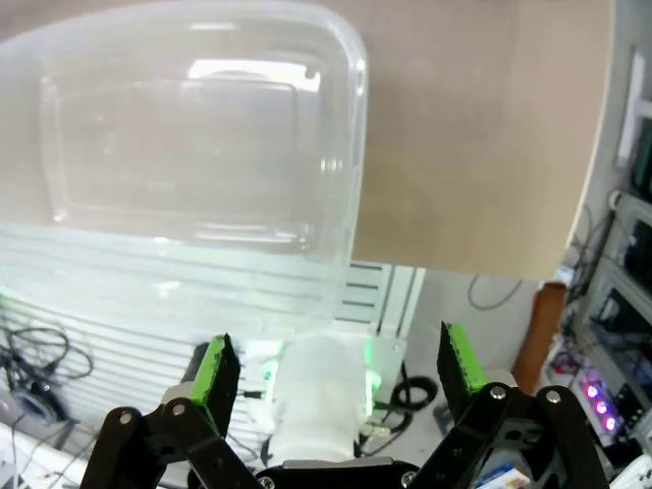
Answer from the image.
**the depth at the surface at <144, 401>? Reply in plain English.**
From where the picture was taken, the surface at <144, 401> is about 0.628 m away.

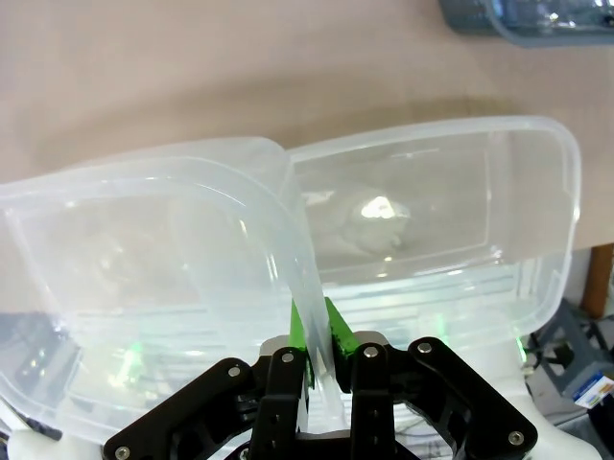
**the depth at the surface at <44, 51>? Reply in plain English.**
From where the picture was taken, the surface at <44, 51> is about 0.278 m away.

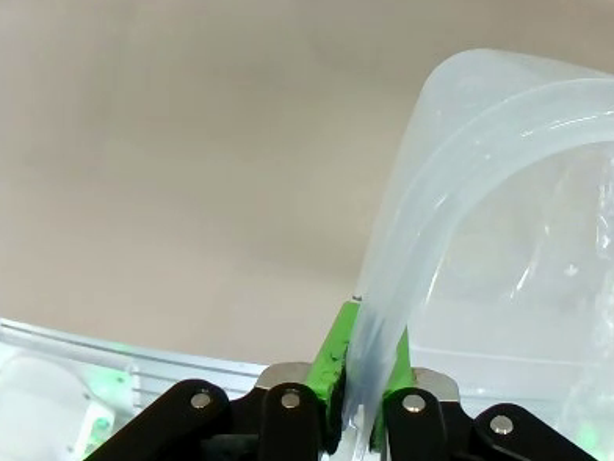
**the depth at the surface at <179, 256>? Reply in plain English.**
From where the picture was taken, the surface at <179, 256> is about 0.393 m away.

